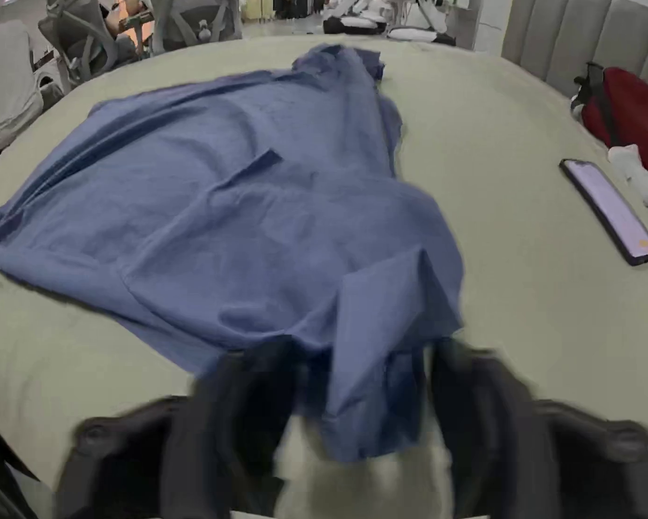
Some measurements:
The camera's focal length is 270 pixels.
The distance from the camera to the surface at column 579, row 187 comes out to 19.2cm.
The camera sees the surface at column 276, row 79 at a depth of 35.2cm.
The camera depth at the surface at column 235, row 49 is 58.9cm.
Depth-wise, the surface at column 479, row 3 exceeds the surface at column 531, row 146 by 123.2cm.
